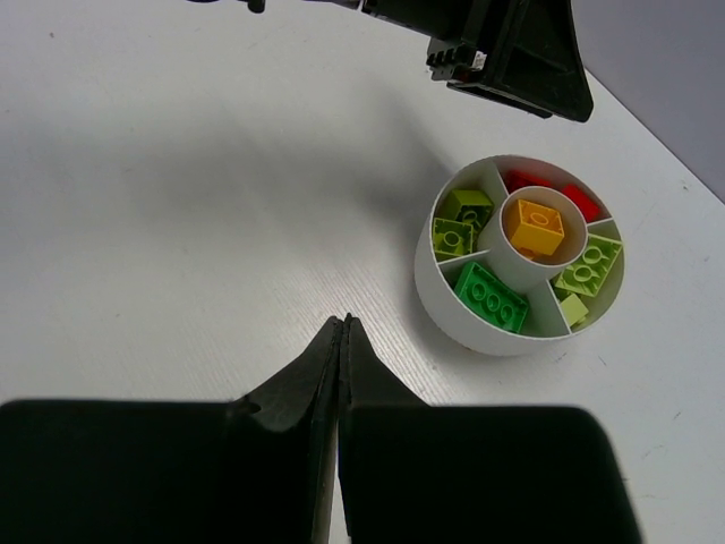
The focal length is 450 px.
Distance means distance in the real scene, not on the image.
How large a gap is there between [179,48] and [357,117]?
0.213 metres

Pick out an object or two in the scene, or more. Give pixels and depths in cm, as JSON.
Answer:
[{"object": "dish", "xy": [453, 297], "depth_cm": 30.5}, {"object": "orange lego", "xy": [535, 224], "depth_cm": 31.0}, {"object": "darker green lego", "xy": [493, 297], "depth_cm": 33.0}]

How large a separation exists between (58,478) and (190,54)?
54.5 centimetres

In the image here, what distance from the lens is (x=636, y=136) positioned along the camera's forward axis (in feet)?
1.598

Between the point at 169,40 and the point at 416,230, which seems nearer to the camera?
the point at 416,230

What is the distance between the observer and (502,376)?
38.3 centimetres

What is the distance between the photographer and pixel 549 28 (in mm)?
259

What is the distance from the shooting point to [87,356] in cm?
36.3

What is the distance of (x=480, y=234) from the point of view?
33.9 cm

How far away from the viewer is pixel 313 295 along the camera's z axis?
0.396m

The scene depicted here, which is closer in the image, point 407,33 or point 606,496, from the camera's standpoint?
point 606,496

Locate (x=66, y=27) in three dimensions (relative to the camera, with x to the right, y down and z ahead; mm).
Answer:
(-325, -275, 481)

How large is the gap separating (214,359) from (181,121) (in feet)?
0.816

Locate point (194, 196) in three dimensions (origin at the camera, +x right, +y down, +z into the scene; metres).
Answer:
(-0.160, -0.078, 0.421)

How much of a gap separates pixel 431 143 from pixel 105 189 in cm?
32.3

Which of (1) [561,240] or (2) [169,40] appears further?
(2) [169,40]

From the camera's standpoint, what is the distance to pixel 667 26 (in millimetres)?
429

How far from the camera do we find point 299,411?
72 mm
